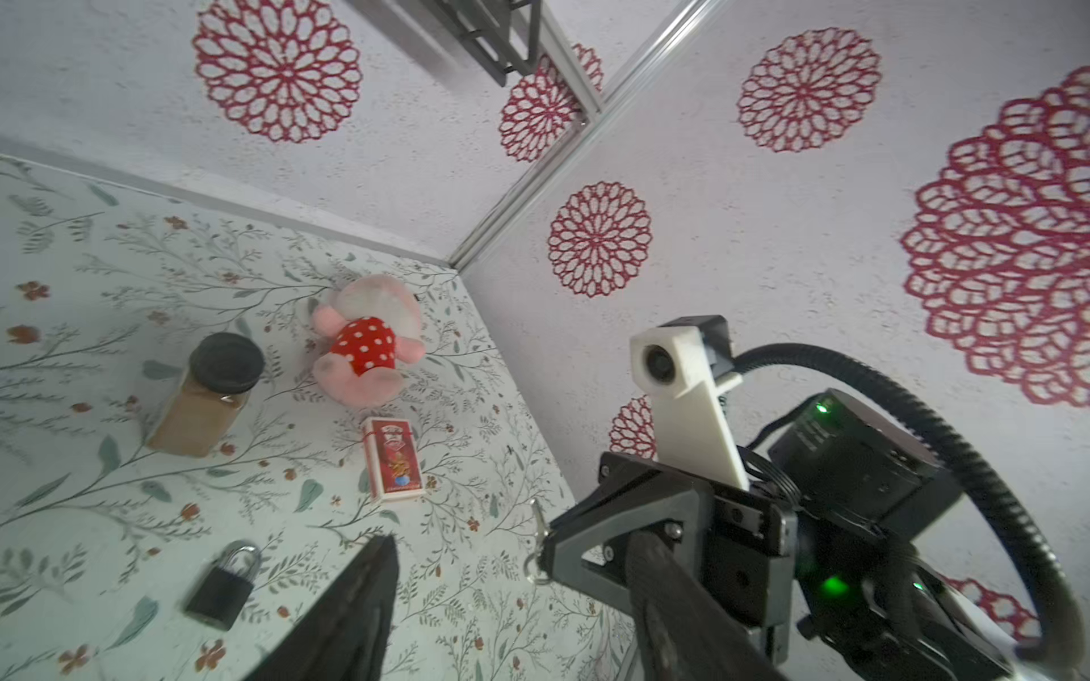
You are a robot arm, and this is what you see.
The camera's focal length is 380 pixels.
Q: The matte black padlock seen at (217, 601), the red card pack seen at (388, 433): which is bigger in real life?
A: The red card pack.
Q: Going by the photo, to move the red card pack seen at (388, 433) to where the spice jar seen at (221, 377) is, would you go right or left?
A: Left.
Q: quick depth q: does the spice jar seen at (221, 377) need to go farther from the cam or closer to the cam to get to the red card pack seen at (388, 433)?
A: Farther.
